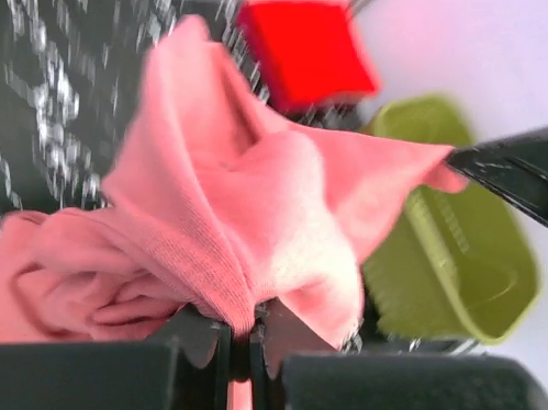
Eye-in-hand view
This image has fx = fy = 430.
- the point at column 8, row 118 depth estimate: 49 centimeters.
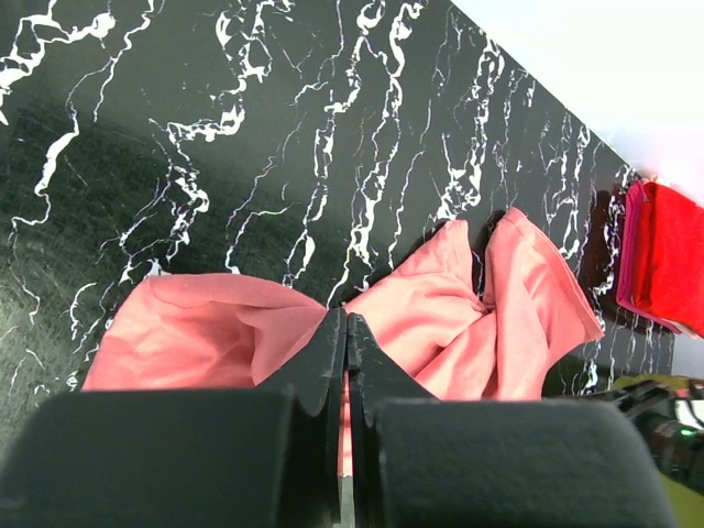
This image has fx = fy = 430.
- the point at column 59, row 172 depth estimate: 29 centimeters.
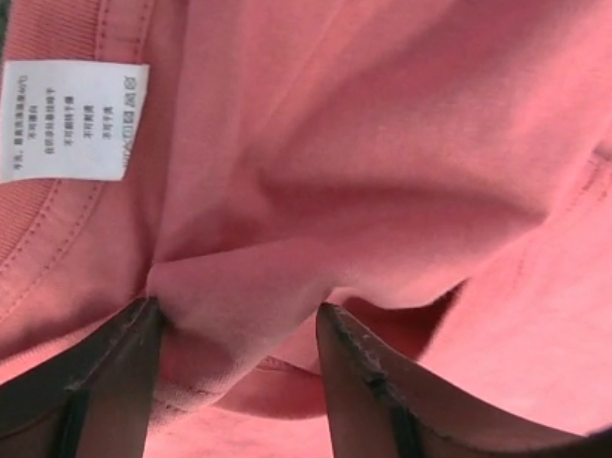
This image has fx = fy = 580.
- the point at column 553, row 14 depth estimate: 13 centimeters.
